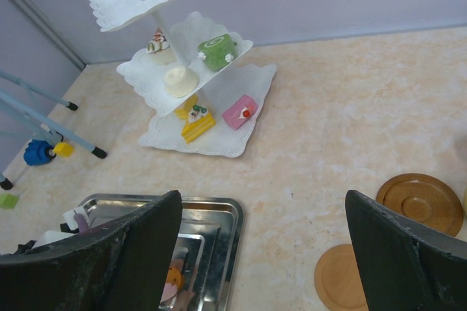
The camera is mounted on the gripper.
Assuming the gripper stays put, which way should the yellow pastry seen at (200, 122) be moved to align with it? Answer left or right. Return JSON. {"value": "right"}
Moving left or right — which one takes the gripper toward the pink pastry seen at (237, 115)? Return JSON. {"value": "left"}
